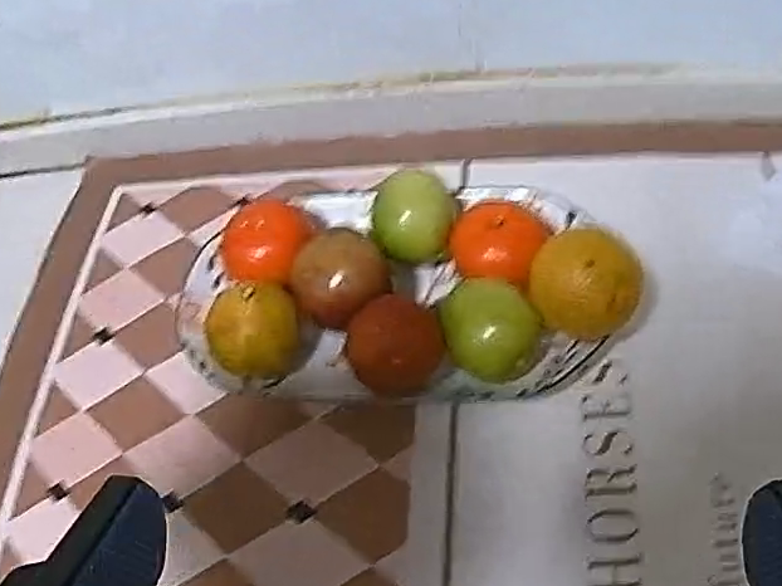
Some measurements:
If the yellow citrus fruit near (585, 287) were pushed sideways until it fit snugly against the brown fruit near (341, 270), which way would it travel in the photo, left or right?
Answer:
Left
To pass between the yellow citrus fruit near (585, 287) and the brown fruit near (341, 270) without going around either, which side of the brown fruit near (341, 270) should the fingers skim past, left or right?
Answer:
Right
